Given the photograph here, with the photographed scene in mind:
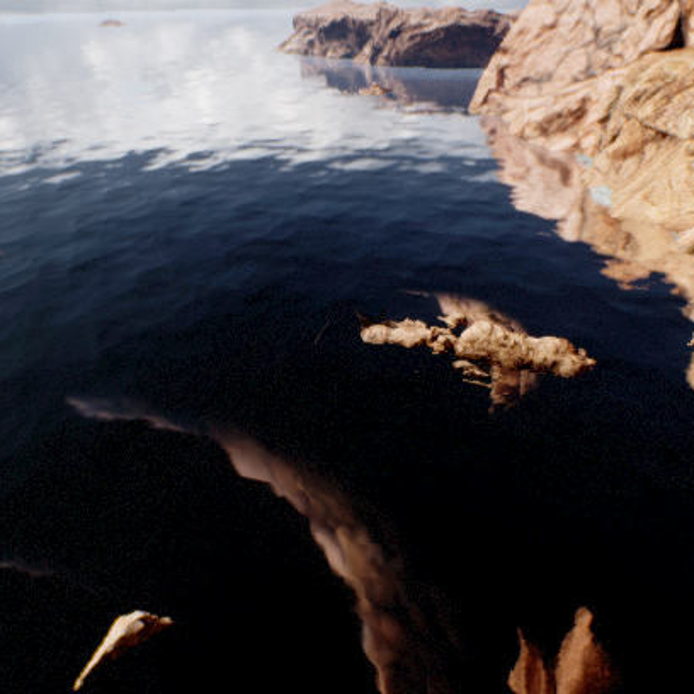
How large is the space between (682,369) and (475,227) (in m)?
29.8

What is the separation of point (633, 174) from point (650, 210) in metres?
9.03

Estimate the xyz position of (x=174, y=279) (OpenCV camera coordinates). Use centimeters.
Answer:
(-1711, -669, 5366)

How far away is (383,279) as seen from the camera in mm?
53521

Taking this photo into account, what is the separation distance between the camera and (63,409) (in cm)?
3770

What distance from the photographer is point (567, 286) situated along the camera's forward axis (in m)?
52.2

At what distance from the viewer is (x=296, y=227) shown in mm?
64583

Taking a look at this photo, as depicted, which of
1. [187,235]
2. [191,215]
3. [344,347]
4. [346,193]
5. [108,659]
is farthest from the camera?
[346,193]

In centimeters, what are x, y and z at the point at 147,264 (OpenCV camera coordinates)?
(-2087, -865, 5652)

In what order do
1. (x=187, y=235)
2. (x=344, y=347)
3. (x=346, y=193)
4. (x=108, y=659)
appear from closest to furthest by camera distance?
(x=108, y=659)
(x=344, y=347)
(x=187, y=235)
(x=346, y=193)

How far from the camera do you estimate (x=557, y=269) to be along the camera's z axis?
5519 cm

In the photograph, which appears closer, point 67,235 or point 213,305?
point 213,305

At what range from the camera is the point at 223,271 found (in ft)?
181

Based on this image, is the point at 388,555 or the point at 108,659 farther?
the point at 388,555

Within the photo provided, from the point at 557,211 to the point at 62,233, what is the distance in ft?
196

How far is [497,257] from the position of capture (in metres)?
57.5

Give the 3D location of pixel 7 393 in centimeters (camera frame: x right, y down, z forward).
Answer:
(-2464, 336, 3907)

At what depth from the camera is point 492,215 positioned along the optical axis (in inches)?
2657

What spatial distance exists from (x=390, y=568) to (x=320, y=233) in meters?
43.3

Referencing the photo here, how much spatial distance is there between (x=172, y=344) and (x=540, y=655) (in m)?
33.5

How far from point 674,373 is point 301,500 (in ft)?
96.9

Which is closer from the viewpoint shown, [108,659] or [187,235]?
[108,659]

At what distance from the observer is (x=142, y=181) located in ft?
260
